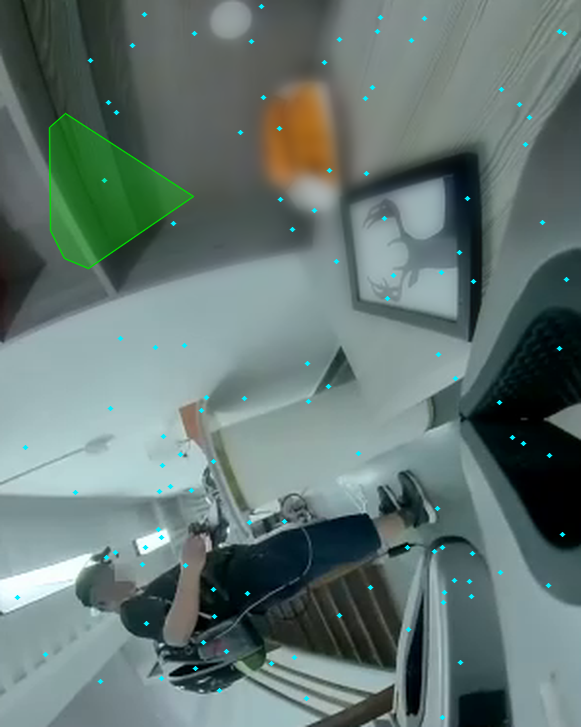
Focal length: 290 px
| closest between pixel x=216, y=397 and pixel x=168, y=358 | pixel x=168, y=358 |
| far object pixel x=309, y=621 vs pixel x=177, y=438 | pixel x=309, y=621 |
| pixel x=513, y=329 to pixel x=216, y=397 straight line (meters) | 1.37 |
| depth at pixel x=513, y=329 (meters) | 0.06 |
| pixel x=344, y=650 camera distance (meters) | 2.05 |
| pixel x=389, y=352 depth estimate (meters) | 0.38 |
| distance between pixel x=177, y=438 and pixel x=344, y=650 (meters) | 2.75 |
